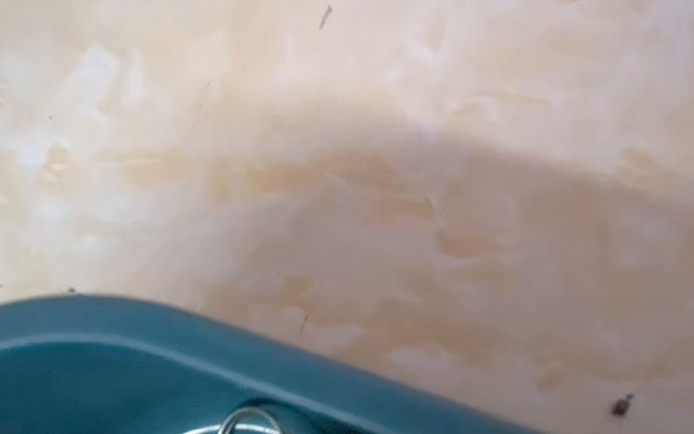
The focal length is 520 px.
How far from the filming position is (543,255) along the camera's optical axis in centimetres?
12.4

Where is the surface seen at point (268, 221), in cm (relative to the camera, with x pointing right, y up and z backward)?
(-2.0, -0.2, -13.6)

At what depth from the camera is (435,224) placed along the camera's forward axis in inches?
5.10

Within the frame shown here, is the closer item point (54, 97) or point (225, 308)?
point (225, 308)

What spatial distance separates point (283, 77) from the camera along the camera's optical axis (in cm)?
14.7

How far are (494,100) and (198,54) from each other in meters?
0.08

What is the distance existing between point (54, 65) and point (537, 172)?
13.7cm

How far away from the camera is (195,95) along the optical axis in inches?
5.85

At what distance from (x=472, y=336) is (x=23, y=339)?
3.53 inches

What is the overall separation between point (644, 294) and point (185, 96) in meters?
0.13

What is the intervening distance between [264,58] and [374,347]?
7.9 cm

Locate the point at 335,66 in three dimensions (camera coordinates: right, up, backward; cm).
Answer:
(-0.3, 3.7, -14.6)

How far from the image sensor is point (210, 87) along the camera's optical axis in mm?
149

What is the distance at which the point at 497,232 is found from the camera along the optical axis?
12.7 centimetres

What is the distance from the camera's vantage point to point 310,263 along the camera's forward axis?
131 millimetres

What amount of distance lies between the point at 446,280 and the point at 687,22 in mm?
86

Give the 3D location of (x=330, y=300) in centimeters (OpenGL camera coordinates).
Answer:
(-0.4, -1.9, -12.7)

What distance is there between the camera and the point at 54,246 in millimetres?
141

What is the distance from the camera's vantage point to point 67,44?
0.519 feet

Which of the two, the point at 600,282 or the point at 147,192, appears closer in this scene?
the point at 600,282
